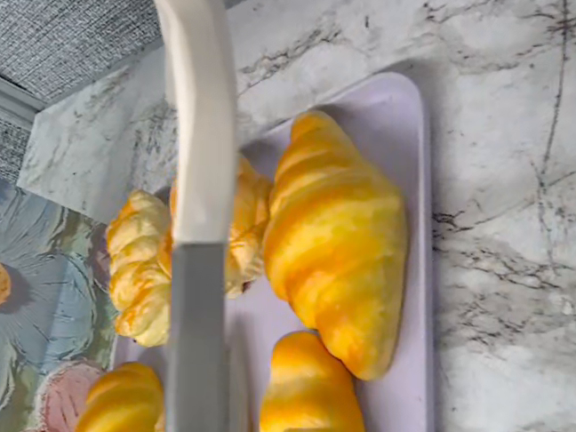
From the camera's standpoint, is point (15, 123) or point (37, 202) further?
point (15, 123)

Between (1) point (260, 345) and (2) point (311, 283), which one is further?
(1) point (260, 345)

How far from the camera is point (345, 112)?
365 mm

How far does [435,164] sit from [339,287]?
81 millimetres

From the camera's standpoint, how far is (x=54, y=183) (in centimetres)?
69.5

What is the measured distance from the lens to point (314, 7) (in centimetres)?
43.3

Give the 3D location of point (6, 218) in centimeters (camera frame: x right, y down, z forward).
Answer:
(-21.2, 0.2, 42.5)

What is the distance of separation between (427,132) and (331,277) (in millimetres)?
86

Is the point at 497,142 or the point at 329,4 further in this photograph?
the point at 329,4

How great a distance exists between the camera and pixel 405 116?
334mm

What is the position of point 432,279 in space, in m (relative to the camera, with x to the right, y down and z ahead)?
(0.066, 0.029, 0.292)

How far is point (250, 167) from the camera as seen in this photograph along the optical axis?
0.37 m

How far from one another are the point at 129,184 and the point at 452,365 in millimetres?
367

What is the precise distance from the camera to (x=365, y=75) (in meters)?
0.37

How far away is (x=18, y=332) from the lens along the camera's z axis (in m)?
0.42

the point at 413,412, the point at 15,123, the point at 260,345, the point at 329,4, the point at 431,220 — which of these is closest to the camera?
the point at 413,412

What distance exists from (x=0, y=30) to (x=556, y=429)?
0.73 m

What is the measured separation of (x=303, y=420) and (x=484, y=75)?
0.18m

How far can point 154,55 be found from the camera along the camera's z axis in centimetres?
60.0

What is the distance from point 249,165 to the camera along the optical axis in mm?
371

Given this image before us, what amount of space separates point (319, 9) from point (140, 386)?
0.27 m

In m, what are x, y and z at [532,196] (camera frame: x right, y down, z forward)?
(0.102, -0.006, 0.273)

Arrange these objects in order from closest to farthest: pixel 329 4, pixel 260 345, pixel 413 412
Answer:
pixel 413 412 < pixel 260 345 < pixel 329 4
